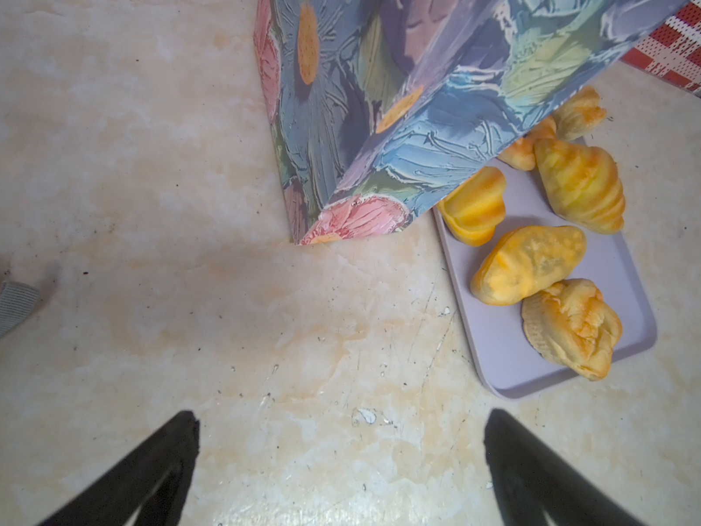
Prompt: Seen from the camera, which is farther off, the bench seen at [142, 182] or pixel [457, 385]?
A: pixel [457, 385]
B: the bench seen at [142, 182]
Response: A: pixel [457, 385]

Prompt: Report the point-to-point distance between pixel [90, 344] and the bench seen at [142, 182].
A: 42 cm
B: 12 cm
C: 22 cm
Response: B: 12 cm

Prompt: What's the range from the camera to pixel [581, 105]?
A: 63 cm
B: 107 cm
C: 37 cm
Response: C: 37 cm

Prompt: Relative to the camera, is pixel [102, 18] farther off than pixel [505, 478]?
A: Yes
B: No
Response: A: Yes

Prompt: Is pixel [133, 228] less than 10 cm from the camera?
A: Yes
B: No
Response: B: No

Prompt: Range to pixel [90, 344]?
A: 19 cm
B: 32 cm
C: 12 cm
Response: A: 19 cm

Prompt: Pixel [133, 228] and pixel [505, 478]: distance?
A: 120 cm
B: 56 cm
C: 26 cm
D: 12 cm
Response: C: 26 cm

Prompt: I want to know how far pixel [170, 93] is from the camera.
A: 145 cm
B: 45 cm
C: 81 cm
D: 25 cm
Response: D: 25 cm

